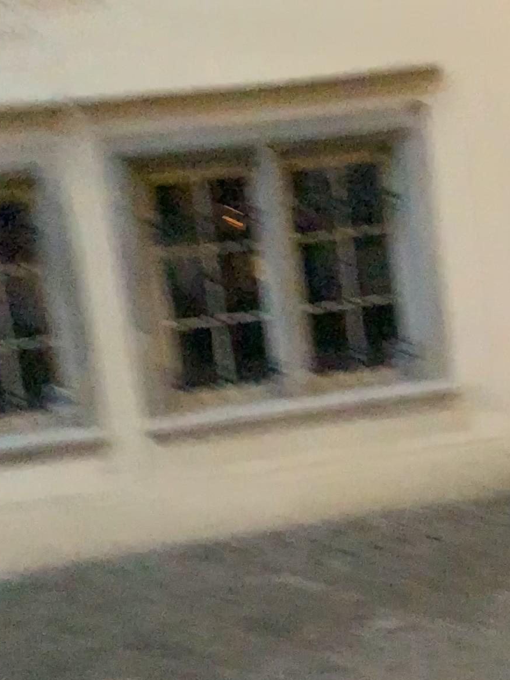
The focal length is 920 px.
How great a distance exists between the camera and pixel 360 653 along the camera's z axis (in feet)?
10.5

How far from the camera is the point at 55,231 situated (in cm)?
487

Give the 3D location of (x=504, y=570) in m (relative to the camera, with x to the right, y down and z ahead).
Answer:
(1.07, 0.99, 3.85)

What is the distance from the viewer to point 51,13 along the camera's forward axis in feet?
15.8

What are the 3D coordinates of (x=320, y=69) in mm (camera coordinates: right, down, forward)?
(351, -1410, 4942)

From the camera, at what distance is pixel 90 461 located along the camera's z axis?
5.01m

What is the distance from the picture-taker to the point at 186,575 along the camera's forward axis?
4.59 metres

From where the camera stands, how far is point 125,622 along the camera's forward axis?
3.74 meters

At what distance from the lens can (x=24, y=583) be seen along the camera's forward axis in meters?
4.97

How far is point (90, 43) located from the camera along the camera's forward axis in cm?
484

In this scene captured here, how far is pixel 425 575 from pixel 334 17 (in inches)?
115

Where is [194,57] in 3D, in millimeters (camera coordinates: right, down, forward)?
(-305, -1450, 4891)

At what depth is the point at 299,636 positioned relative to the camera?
3411 mm
